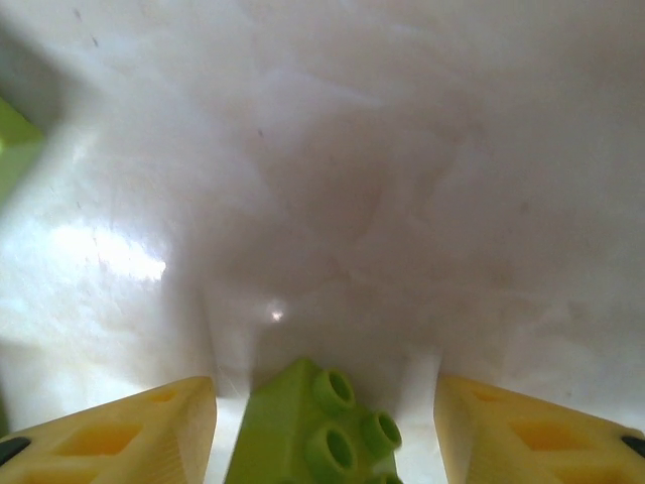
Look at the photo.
For this image, determine the depth of the tabletop at (353, 151). Answer in cm.
~7.4 centimetres
Give the depth of the surface at (150, 37) relative to the camera. Answer in cm.
~6.8 centimetres
In terms of depth, which comes first from the camera: the surface at (375, 397) or the surface at (235, 20)?
the surface at (235, 20)
Which has the larger depth value, the surface at (235, 399) or the surface at (466, 133)?
the surface at (235, 399)
Find the real distance, not the image one, between the surface at (206, 448) and the tabletop at (353, 151). Answer in cm.
~7.2 centimetres
At what distance from the camera does the surface at (143, 110) appear in cm?
~7.3 centimetres
How far does the surface at (206, 448) lie from the point of view of this shot in cm?
~8.8 centimetres
